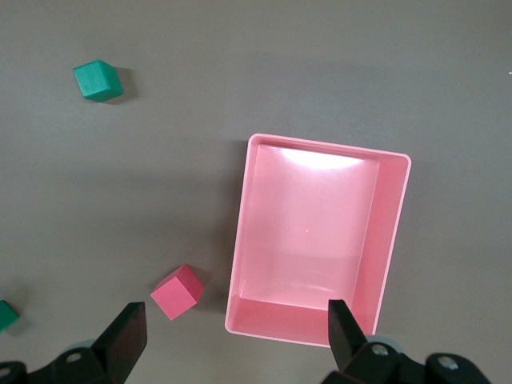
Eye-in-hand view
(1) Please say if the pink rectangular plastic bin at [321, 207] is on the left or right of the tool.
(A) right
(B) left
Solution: A
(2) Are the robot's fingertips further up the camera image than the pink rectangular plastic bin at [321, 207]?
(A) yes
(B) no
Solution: B
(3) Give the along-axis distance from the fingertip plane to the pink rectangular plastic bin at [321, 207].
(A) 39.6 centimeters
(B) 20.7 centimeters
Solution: A
